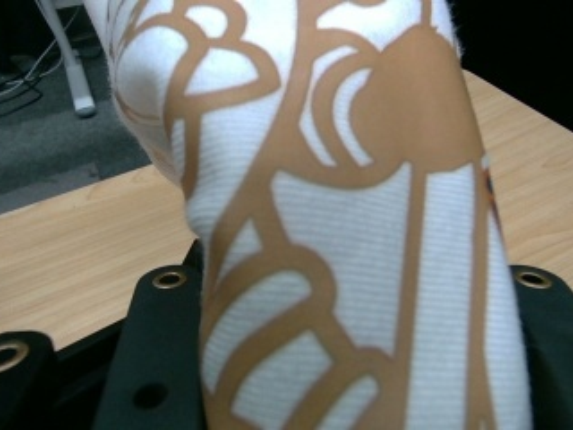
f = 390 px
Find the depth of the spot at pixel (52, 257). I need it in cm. Estimated at 31.1 centimetres.
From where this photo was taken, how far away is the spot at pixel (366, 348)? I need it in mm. Roughly 53 millimetres.
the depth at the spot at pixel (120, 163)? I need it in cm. Somewhere near 134.5 centimetres.
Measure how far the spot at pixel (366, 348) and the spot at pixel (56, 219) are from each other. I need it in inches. Close to 13.8 inches.
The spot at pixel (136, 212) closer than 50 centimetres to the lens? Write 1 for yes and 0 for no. 1
